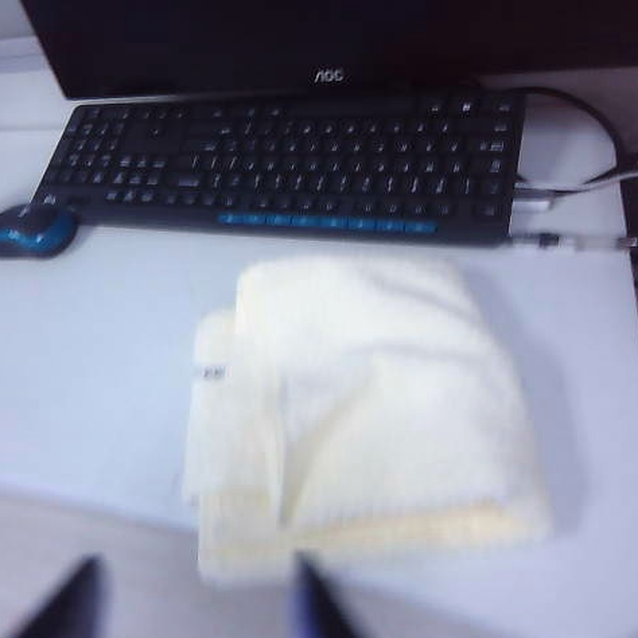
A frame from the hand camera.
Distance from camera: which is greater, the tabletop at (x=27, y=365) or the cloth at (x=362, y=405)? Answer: The tabletop lies farther out.
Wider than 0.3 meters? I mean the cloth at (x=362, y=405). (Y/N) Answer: N.
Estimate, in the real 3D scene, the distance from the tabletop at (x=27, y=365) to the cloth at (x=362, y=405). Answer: Just about 0.278 meters.
